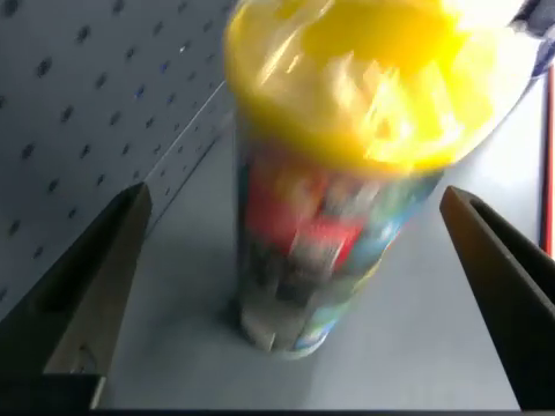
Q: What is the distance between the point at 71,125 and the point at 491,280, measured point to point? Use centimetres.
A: The direct distance between the point at 71,125 and the point at 491,280 works out to 19.3 centimetres.
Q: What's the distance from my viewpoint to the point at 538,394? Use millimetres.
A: The range from the camera to the point at 538,394 is 83 millimetres.
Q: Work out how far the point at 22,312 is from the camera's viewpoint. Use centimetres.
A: From the viewpoint of this photo, the point at 22,312 is 7.5 centimetres away.
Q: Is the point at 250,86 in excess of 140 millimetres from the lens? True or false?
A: False
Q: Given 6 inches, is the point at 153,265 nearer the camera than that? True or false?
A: False
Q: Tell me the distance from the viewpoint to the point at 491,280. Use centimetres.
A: The distance from the camera to the point at 491,280 is 10.0 centimetres.
